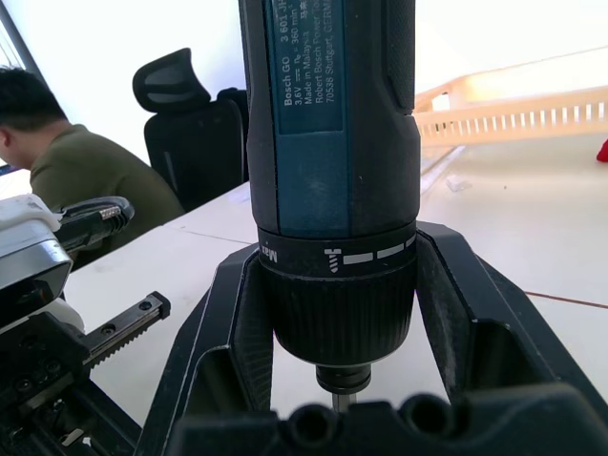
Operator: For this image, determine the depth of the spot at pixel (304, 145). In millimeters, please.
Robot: The range from the camera to the spot at pixel (304, 145) is 69 millimeters.
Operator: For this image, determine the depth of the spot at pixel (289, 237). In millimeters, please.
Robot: The range from the camera to the spot at pixel (289, 237) is 74 millimeters.
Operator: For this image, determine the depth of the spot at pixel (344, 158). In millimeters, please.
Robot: The range from the camera to the spot at pixel (344, 158) is 67 millimeters.
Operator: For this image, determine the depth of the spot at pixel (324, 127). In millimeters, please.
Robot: The range from the camera to the spot at pixel (324, 127) is 67 millimeters.
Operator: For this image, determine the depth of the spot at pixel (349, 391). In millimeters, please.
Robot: The range from the camera to the spot at pixel (349, 391) is 92 millimeters.
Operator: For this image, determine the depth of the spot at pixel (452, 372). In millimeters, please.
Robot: The range from the camera to the spot at pixel (452, 372) is 68 millimeters.
